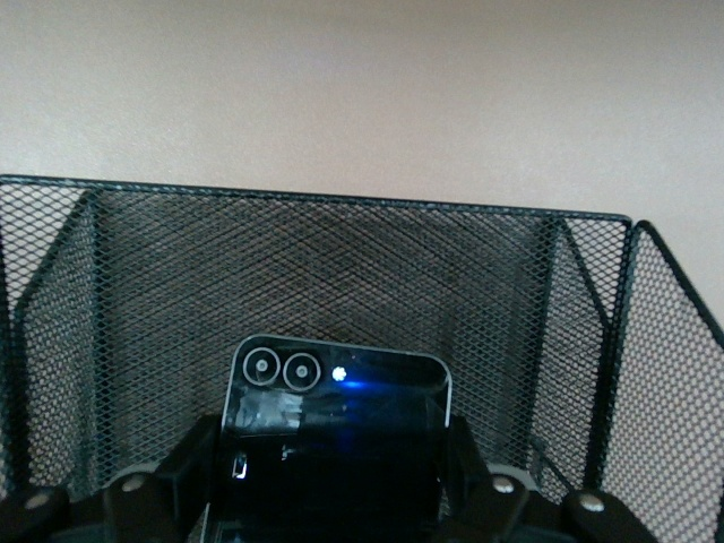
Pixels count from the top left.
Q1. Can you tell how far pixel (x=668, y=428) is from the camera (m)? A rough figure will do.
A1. Around 0.16 m

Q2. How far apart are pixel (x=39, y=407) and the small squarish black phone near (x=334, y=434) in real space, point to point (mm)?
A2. Around 122 mm

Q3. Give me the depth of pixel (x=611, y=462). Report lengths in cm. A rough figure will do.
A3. Around 19 cm

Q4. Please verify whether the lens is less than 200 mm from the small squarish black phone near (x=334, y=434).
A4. Yes

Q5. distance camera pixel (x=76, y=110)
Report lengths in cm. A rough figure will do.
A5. Around 21 cm

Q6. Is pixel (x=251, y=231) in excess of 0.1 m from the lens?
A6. Yes

